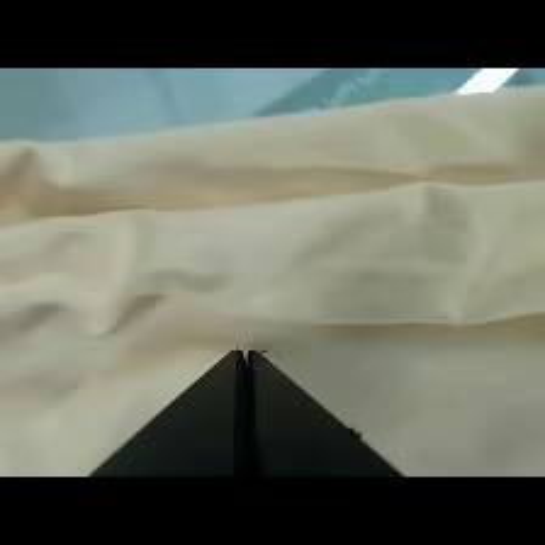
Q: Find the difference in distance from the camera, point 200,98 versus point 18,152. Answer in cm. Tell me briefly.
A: By about 5.7cm.
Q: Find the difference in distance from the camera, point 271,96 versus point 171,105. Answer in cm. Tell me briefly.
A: By about 4.1cm.
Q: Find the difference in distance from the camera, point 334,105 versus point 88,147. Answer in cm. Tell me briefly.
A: By about 10.6cm.
